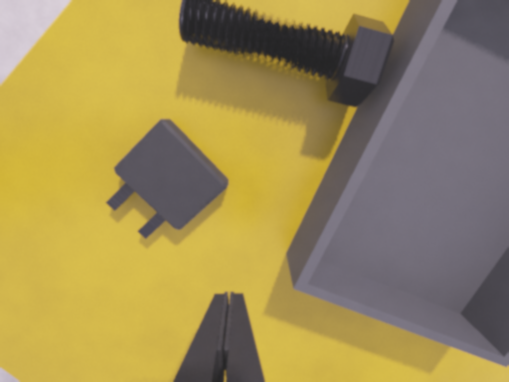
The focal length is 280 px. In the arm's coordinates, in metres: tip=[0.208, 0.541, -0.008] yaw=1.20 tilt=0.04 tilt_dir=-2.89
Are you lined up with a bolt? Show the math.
Bolt: pixel (304, 48)
Where the gripper would land: (238, 248)
Error right in the image ≈ 0.032 m
Error up in the image ≈ 0.102 m
Image right, in the arm's axes = (cos(yaw), sin(yaw)) = (cos(1.20), sin(1.20)) = (0.362, 0.932)
Image up, in the arm's axes = (-sin(yaw), cos(yaw)) = (-0.932, 0.362)
Move = error right · image right + error up · image up = 0.032 · (0.362, 0.932) + 0.102 · (-0.932, 0.362) = (-0.083, 0.067) m
New position = tip + move = (0.208, 0.541) + (-0.083, 0.067) = (0.125, 0.608) m
Distance to move = √((-0.083)² + 0.067²) = 0.107 m
Lined up (within 0.02 m)? 0.107 ≥ 0.02, so no
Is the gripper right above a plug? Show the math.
Plug: pixel (168, 177)
Where the gripper would land: (238, 248)
Error right in the image ≈ -0.032 m
Error up in the image ≈ 0.047 m
Image right, in the arm's axes = (cos(yaw), sin(yaw)) = (cos(1.20), sin(1.20)) = (0.362, 0.932)
Image up, in the arm's axes = (-sin(yaw), cos(yaw)) = (-0.932, 0.362)
Move = error right · image right + error up · image up = -0.032 · (0.362, 0.932) + 0.047 · (-0.932, 0.362) = (-0.055, -0.013) m
New position = tip + move = (0.208, 0.541) + (-0.055, -0.013) = (0.153, 0.528) m
Distance to move = √((-0.055)² + (-0.013)²) = 0.057 m
Lined up (within 0.02 m)? 0.057 ≥ 0.02, so no
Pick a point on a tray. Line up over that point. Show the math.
Tray: pixel (423, 187)
Where the gripper would land: (238, 248)
Error right in the image ≈ 0.101 m
Error up in the image ≈ 0.036 m
Image right, in the arm's axes = (cos(yaw), sin(yaw)) = (cos(1.20), sin(1.20)) = (0.362, 0.932)
Image up, in the arm's axes = (-sin(yaw), cos(yaw)) = (-0.932, 0.362)
Move = error right · image right + error up · image up = 0.101 · (0.362, 0.932) + 0.036 · (-0.932, 0.362) = (0.003, 0.107) m
New position = tip + move = (0.208, 0.541) + (0.003, 0.107) = (0.211, 0.648) m
Distance to move = √(0.003² + 0.107²) = 0.107 m
Already lined up (within 0.02 m)? 0.107 ≥ 0.02, so no
